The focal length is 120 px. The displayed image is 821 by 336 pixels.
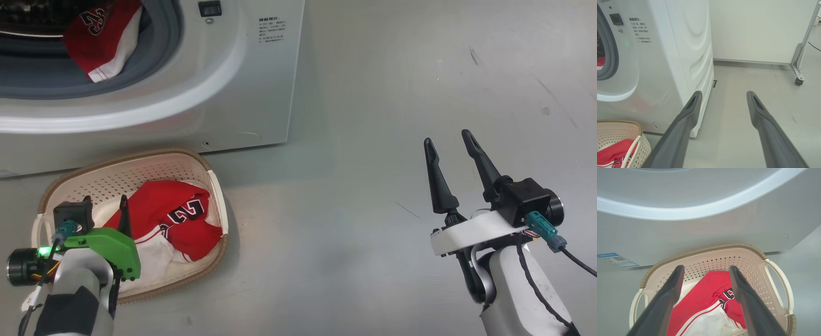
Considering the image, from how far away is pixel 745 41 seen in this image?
806 millimetres

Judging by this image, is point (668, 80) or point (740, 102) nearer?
point (668, 80)

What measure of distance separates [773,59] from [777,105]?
389mm

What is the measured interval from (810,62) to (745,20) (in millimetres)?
751

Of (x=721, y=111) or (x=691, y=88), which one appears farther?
(x=721, y=111)

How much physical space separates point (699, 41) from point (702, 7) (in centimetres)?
14.3

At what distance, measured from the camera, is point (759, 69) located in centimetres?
93.5

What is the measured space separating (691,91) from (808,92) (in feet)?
2.426

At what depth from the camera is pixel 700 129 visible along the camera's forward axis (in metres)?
0.544

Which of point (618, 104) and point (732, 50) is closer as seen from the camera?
point (618, 104)

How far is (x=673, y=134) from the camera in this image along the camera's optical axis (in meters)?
0.067

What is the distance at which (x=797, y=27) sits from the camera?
2.211 ft

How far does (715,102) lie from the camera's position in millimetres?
684

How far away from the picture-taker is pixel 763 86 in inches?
29.64

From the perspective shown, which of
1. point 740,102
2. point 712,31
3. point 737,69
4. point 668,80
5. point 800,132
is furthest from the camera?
point 737,69

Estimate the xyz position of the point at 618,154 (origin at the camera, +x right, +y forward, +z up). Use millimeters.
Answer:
(-342, 430, -268)

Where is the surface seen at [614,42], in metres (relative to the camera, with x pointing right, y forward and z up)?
(-0.221, 0.290, 0.097)

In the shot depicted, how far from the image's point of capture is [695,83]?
0.454 metres

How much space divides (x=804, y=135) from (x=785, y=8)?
2.288ft

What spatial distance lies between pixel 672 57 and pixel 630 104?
251 mm

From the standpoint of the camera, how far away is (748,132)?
50.3 centimetres

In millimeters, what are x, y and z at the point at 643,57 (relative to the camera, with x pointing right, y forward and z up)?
(-146, 273, 58)

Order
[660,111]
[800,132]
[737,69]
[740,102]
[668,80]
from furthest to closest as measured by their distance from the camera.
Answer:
[737,69] → [740,102] → [800,132] → [660,111] → [668,80]
